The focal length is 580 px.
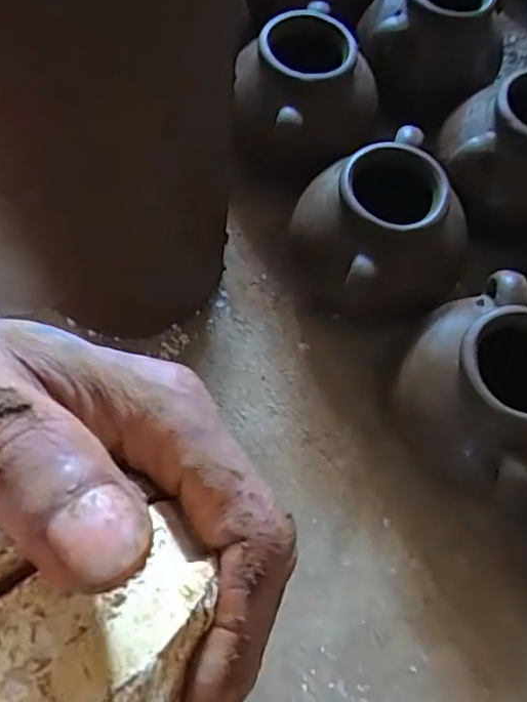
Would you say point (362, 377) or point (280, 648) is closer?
point (280, 648)

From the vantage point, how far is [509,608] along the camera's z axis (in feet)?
2.68

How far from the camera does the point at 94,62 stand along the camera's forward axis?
52.1 centimetres

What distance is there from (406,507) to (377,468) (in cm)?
7.0

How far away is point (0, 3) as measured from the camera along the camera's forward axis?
46.2cm

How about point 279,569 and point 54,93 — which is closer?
point 279,569

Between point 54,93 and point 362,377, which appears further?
point 362,377

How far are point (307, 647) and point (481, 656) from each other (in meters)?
0.24

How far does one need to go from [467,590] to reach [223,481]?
80.3 cm

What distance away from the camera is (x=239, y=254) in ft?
3.33

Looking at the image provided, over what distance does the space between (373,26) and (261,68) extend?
0.23m

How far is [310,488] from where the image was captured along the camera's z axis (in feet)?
2.89

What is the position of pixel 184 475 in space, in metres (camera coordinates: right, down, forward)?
(-0.020, 0.031, 0.144)

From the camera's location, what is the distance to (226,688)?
0.436ft

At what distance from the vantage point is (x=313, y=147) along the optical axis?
3.035 ft

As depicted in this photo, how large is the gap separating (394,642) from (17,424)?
82.8 centimetres

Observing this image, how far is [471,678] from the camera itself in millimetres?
790

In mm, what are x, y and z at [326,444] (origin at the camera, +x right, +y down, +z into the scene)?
(96, 143, 891)

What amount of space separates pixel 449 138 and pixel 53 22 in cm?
68.3

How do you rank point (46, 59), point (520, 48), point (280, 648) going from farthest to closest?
1. point (520, 48)
2. point (280, 648)
3. point (46, 59)

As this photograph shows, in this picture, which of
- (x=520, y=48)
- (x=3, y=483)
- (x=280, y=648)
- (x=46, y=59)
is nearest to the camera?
(x=3, y=483)

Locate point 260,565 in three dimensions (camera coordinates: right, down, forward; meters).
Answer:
(-0.001, 0.051, 0.138)

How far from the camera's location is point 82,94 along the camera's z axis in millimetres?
567
